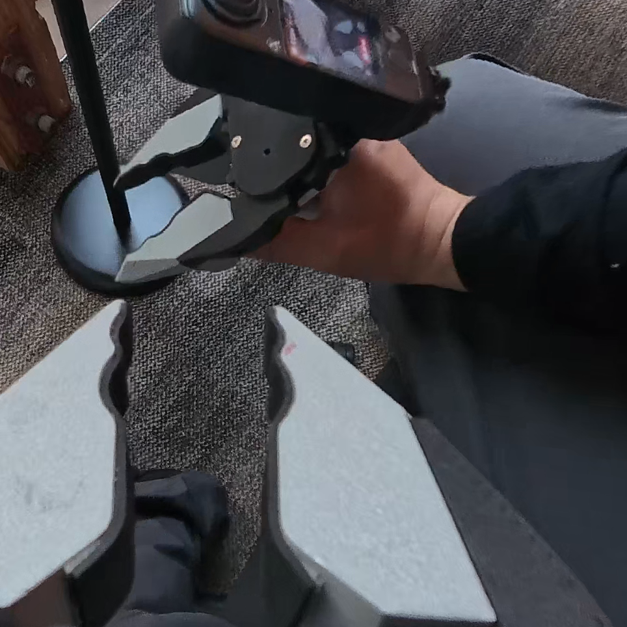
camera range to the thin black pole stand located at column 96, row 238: 81.9 centimeters
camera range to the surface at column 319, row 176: 24.8 centimeters
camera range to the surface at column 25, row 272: 80.0 centimeters
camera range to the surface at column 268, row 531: 7.2 centimeters
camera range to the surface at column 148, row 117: 94.9 centimeters
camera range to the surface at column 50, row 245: 82.5 centimeters
